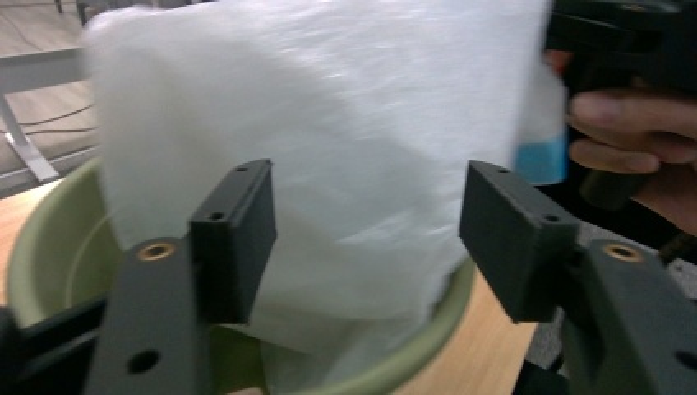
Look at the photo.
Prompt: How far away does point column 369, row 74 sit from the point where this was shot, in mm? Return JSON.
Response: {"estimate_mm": 167}

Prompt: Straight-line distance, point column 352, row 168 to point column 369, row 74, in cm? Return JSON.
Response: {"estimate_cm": 4.5}

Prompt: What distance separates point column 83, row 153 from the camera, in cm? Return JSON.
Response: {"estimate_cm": 160.7}

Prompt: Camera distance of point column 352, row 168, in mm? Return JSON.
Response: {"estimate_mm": 165}

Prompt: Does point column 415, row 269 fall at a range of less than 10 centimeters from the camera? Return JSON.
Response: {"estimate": false}

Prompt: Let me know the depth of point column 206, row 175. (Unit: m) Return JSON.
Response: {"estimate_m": 0.173}

